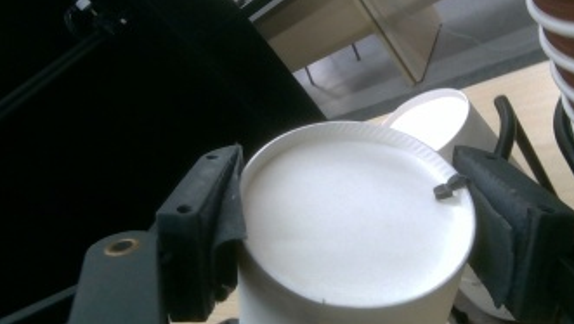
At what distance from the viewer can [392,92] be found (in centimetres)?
186.9

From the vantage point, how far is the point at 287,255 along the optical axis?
7.9cm

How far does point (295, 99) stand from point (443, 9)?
51.27 inches

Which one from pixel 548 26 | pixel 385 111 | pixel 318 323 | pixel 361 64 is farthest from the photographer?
pixel 361 64

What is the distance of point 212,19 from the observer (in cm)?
131.6

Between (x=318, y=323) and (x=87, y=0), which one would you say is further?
(x=87, y=0)

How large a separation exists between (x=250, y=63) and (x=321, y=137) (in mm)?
1341

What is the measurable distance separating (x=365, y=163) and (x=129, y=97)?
1321 mm

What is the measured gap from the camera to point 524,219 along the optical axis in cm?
6.8

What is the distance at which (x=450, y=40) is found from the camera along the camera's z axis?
1.84m

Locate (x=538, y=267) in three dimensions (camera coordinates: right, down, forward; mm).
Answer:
(47, 20, 67)

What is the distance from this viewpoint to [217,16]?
1299mm

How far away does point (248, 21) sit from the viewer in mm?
1274

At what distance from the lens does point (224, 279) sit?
79 mm

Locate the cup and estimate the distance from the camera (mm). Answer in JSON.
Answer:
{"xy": [352, 224], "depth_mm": 86}

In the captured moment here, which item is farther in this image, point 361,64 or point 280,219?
point 361,64

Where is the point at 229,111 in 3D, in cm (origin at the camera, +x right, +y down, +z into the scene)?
(-21.9, -19.5, 146.7)

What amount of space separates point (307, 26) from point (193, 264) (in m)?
1.83
